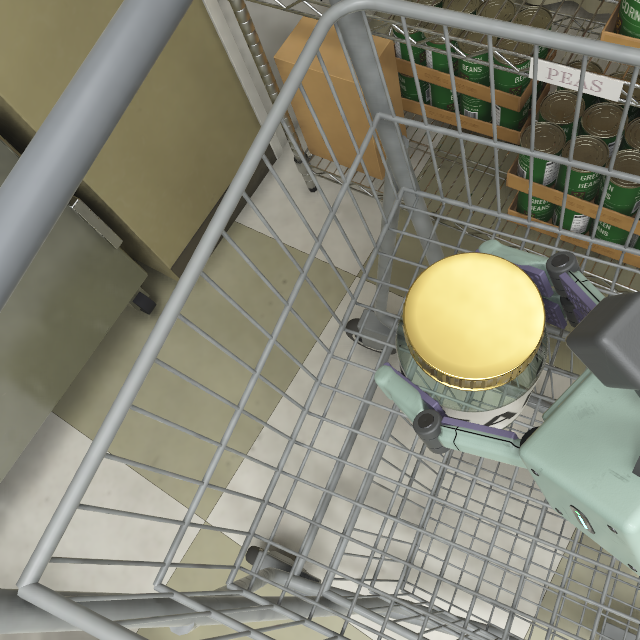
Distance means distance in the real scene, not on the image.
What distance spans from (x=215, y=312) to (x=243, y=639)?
718mm

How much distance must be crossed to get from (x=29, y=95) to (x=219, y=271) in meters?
0.649

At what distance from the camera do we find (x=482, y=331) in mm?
293

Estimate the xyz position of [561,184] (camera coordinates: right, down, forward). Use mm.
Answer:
(433, -243, 1094)

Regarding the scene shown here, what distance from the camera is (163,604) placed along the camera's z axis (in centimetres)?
45.9

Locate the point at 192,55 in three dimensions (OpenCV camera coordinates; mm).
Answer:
(-256, -531, 1224)

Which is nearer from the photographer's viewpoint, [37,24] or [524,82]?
[37,24]

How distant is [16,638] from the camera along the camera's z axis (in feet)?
4.252

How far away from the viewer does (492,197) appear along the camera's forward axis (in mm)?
1442

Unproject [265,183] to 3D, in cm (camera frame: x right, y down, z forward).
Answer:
(-14.4, -36.0, 160.9)

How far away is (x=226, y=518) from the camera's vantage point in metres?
1.293

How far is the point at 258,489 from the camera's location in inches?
51.23

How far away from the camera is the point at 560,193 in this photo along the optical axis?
1.100m

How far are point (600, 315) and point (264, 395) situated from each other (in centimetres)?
121.3

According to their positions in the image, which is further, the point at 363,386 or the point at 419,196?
the point at 363,386

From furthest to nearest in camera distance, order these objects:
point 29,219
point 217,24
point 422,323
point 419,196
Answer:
1. point 217,24
2. point 419,196
3. point 29,219
4. point 422,323

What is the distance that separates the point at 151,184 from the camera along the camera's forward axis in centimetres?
127.9

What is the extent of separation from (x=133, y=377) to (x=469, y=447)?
19.9cm

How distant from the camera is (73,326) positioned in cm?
124.8

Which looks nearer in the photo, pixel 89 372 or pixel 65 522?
pixel 65 522

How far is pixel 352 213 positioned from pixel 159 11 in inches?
45.80

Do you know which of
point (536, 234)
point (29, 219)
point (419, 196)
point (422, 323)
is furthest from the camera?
point (536, 234)

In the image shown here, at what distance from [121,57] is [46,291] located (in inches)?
35.35
